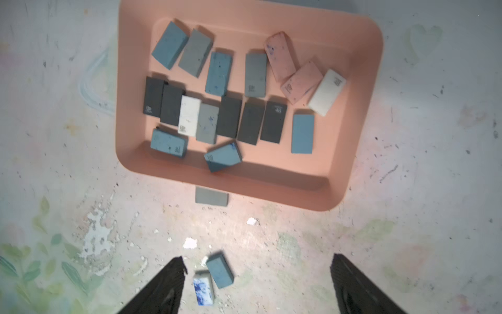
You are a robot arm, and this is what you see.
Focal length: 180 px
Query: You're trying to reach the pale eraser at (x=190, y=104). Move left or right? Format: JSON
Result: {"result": "left"}
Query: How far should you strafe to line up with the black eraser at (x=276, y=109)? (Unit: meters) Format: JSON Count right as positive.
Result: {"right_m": 0.027}
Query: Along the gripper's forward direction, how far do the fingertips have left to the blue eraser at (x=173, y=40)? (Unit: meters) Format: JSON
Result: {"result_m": 0.192}
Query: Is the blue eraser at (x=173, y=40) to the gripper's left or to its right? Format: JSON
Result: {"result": "left"}
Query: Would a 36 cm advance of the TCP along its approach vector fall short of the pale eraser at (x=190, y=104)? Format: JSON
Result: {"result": false}
